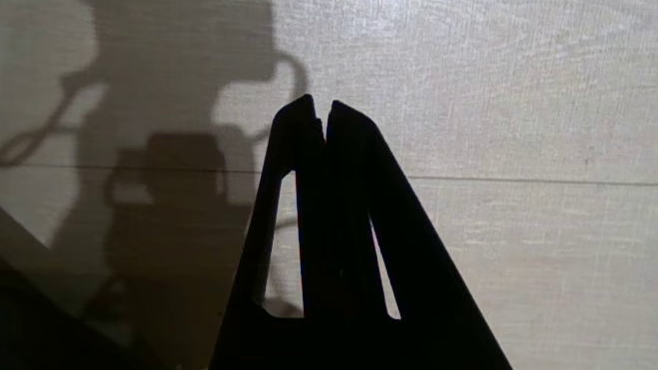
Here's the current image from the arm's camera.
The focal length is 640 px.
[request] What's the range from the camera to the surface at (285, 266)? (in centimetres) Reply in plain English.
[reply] I'd estimate 55.1 cm.
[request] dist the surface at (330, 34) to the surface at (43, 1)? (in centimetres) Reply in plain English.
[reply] About 22.0 cm.
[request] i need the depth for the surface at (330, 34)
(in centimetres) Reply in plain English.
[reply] Estimated at 49.0 cm.
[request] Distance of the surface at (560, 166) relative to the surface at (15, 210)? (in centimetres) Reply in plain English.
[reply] The distance is about 44.9 cm.
